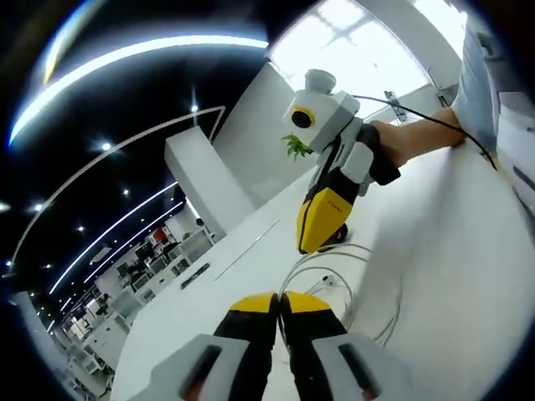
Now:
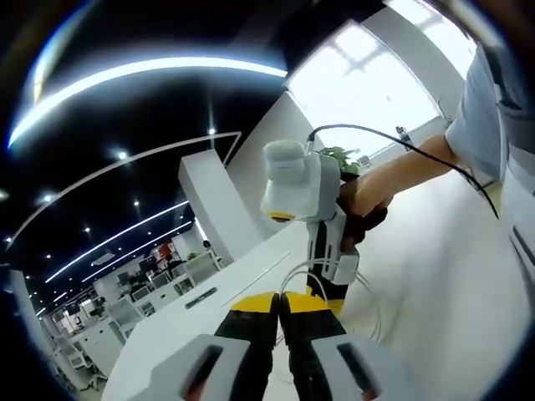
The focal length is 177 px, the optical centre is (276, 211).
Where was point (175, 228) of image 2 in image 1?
[168, 211]
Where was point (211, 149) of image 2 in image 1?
[194, 126]
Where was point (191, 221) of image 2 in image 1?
[183, 202]
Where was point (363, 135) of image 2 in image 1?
hidden
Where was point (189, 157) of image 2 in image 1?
[173, 137]
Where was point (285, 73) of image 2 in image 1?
[267, 43]
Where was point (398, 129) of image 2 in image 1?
[386, 93]
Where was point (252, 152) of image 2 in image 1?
[237, 125]
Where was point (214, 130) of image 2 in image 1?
[197, 107]
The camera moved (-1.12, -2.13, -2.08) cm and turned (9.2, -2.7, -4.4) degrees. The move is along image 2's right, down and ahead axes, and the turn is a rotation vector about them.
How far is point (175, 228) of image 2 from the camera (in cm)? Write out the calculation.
Same point in image 1: (168, 211)
Lens distortion: too large to triangulate
Estimated depth ≈ 479.4 cm
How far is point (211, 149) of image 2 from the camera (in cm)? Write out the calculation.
Same point in image 1: (194, 126)
Lens distortion: too large to triangulate
Estimated depth ≈ 313.1 cm
